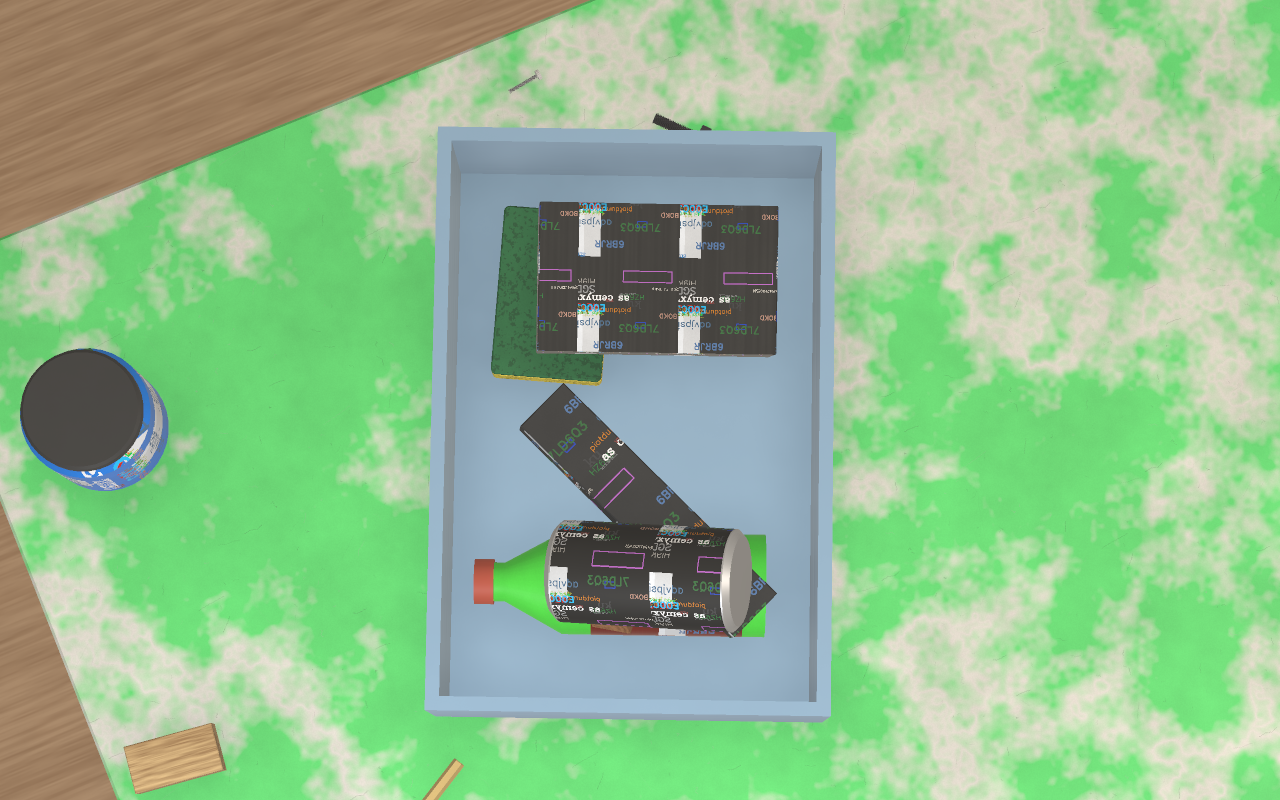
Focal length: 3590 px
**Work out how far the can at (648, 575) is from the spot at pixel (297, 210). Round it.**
about 0.4m

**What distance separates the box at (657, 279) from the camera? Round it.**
about 2.4m

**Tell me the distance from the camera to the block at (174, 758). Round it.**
about 2.4m

